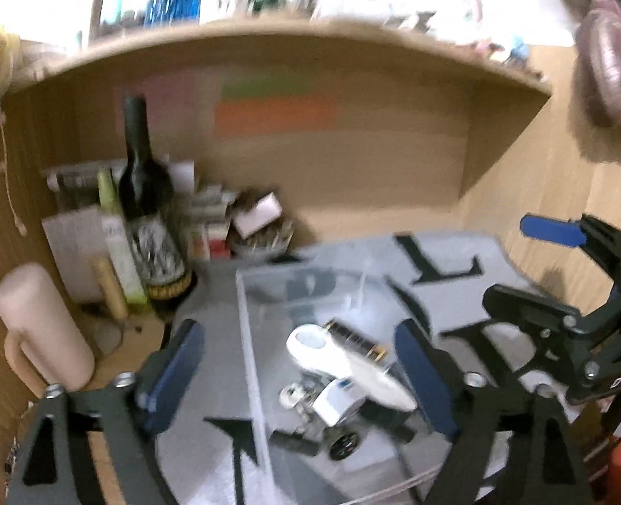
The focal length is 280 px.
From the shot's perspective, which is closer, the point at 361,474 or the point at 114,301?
the point at 361,474

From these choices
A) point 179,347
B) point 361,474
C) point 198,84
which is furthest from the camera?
point 198,84

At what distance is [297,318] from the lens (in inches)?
13.71

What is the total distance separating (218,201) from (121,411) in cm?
34.3

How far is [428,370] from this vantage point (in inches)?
3.38

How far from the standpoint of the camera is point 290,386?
0.26 m

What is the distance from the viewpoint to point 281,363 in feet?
0.95

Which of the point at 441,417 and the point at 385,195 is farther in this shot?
the point at 385,195

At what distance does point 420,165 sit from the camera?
527mm

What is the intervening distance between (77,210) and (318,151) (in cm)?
40.7

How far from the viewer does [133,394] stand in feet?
0.21

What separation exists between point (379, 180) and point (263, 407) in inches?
17.60

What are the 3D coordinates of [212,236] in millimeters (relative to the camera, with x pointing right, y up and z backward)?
(-141, 22, -386)

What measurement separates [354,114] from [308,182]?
0.15 metres

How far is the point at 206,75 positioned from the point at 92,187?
9.71 inches

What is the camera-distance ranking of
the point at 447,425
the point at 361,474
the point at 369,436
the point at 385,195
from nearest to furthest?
the point at 447,425 → the point at 361,474 → the point at 369,436 → the point at 385,195

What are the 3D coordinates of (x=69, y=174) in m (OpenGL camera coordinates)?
(-0.311, 0.100, -0.249)

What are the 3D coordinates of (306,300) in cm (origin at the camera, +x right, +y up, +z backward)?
(-0.5, -6.1, -35.2)

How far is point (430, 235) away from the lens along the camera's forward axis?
52.3 cm

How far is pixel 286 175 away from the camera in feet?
1.57

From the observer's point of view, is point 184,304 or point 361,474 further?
point 184,304

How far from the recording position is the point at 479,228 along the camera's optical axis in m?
0.53

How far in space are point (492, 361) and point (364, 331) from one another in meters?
0.18
